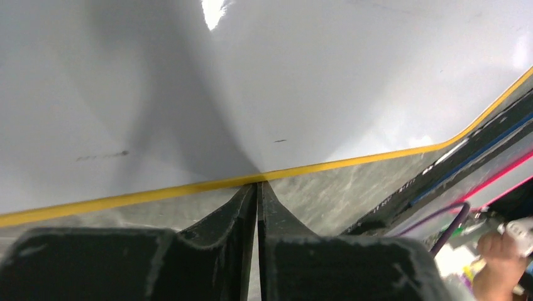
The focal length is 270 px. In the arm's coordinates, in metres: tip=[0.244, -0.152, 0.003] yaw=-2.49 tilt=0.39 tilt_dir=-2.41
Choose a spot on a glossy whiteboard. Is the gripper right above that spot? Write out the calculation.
Glossy whiteboard: at (165, 93)
Going straight down, the gripper lands at: (252, 180)
Offset right in the image ≈ -0.030 m
Offset up in the image ≈ 0.069 m
Image right, in the arm's axes = (cos(yaw), sin(yaw)) = (cos(-2.49), sin(-2.49)) = (-0.795, -0.606)
Image up, in the arm's axes = (-sin(yaw), cos(yaw)) = (0.606, -0.795)
Move = offset right · image right + offset up · image up = -0.030 · (-0.795, -0.606) + 0.069 · (0.606, -0.795) = (0.066, -0.037) m
Target = tip + move = (0.244, -0.152) + (0.066, -0.037) = (0.310, -0.189) m
Distance to move = √(0.066² + (-0.037)²) = 0.076 m
Lined up (within 0.02 m)? 0.076 ≥ 0.02, so no
